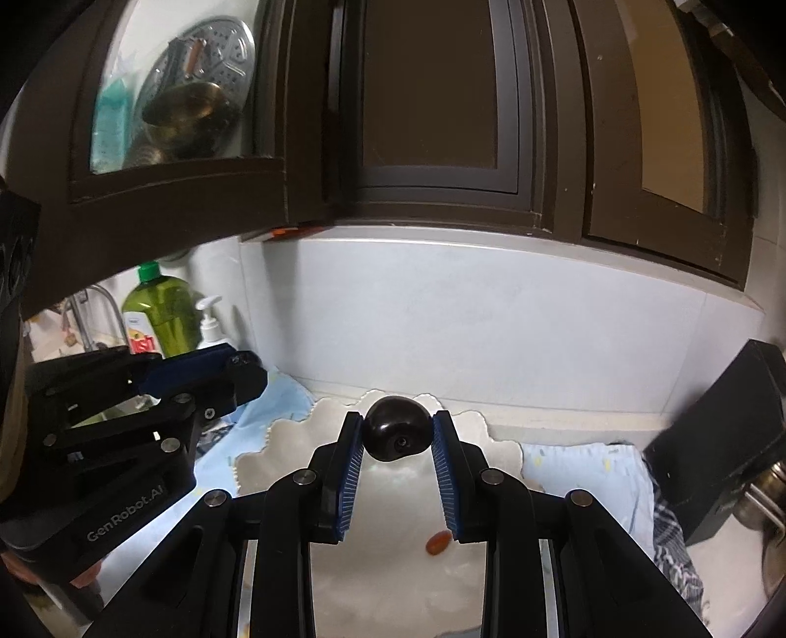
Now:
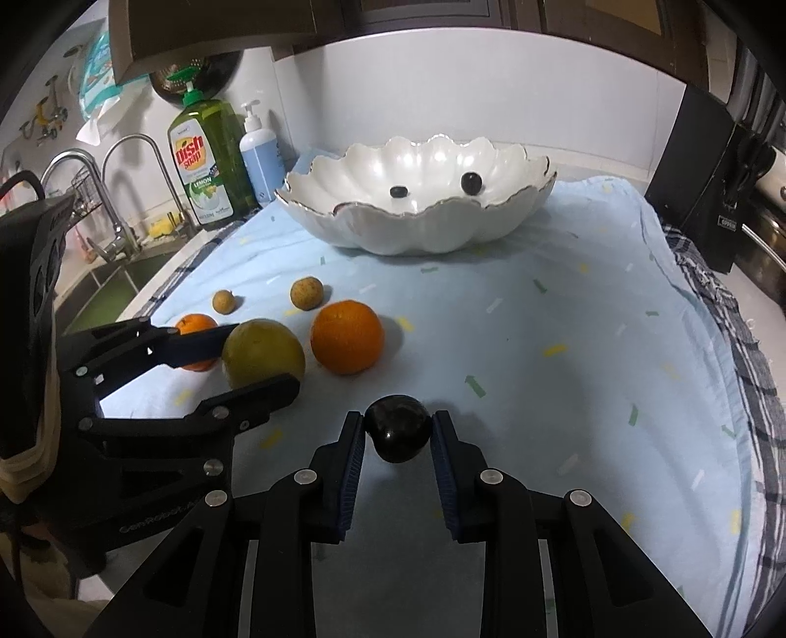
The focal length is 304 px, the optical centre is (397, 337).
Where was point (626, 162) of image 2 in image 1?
[637, 412]
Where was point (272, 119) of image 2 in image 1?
[236, 317]
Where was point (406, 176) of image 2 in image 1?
hidden
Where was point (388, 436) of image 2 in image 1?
moved
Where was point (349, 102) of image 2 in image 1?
[322, 328]
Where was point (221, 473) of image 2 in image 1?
on the gripper
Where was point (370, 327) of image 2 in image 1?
out of view
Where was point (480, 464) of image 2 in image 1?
on the gripper
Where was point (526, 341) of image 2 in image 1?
out of view
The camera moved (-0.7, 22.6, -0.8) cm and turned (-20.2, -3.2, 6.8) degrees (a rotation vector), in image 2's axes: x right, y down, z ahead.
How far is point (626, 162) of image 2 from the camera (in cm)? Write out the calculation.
Same point in image 1: (637, 412)
Lens distortion: too large to triangulate
Estimated depth ≈ 31.4 cm
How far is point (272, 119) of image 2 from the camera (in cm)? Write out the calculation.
Same point in image 1: (236, 317)
Lens distortion: too large to triangulate
Estimated depth ≈ 37.3 cm
